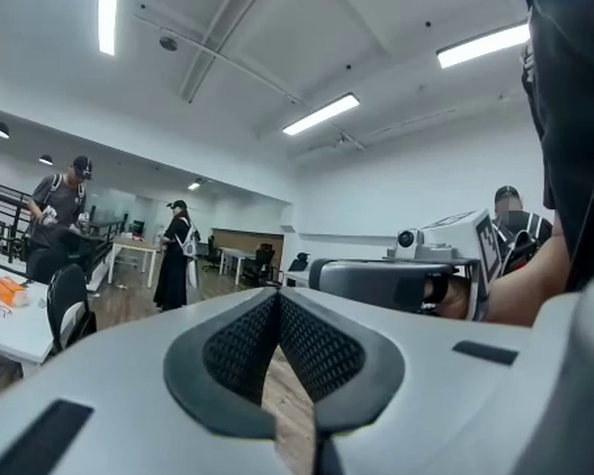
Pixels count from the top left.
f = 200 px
Q1. For this image, determine the depth of the spot at pixel (268,272). Give it in m.
A1. That's 5.03 m.

Q2. For this image, determine the depth of the spot at pixel (326,87). Give it in m.
A2. That's 2.29 m.

Q3. For this image, determine the depth of the spot at pixel (179,134). Give it in m.
A3. That's 2.65 m.

Q4. For this image, determine the depth of the spot at pixel (404,124). Give it in m.
A4. That's 2.48 m.

Q5. For this image, determine the depth of the spot at pixel (224,83). Give it in m.
A5. That's 2.29 m.

Q6. For this image, determine the depth of the spot at pixel (275,372). Give it in m.
A6. That's 1.78 m.

Q7. What's the length of the vector from the spot at pixel (310,63) to the spot at pixel (326,87), in m?
A7. It's about 0.45 m.

Q8. Depth reading at the spot at pixel (310,63), in m?
A8. It's 1.92 m away.

